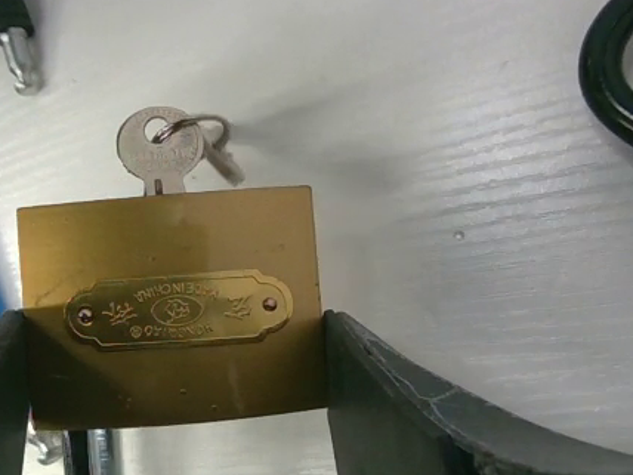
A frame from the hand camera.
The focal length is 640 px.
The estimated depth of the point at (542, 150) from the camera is 165 mm.
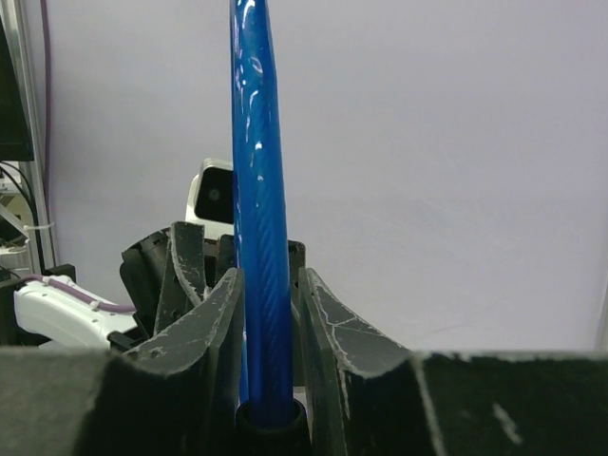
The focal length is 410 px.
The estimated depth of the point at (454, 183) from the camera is 715 mm.
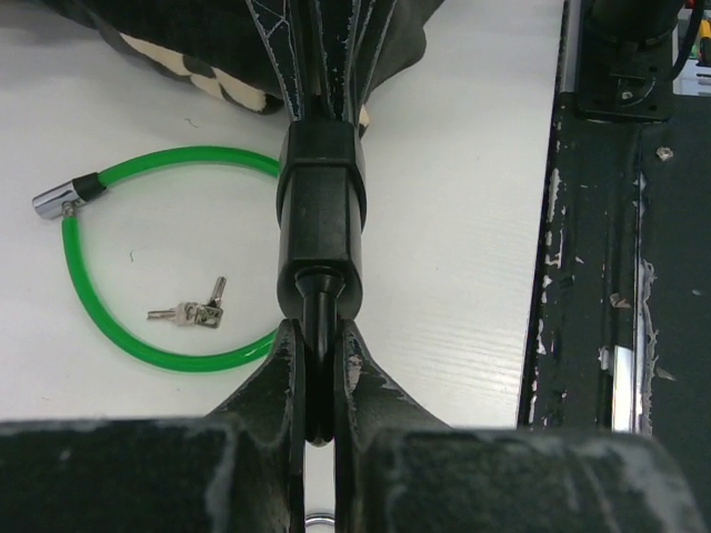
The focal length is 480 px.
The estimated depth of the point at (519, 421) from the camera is 308 mm.
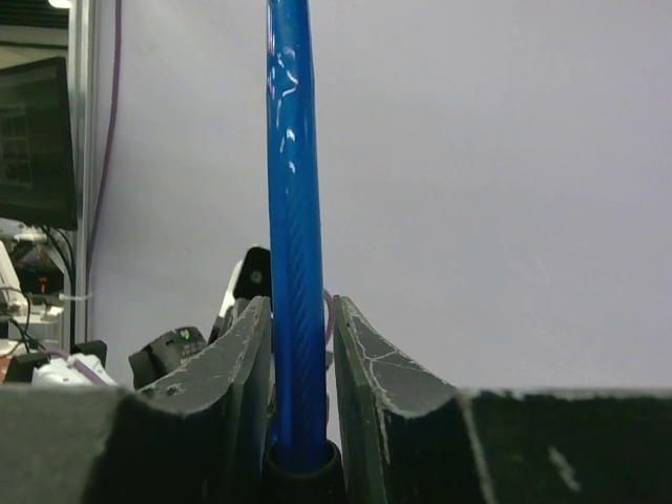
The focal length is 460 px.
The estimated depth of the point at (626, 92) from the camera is 627 mm.
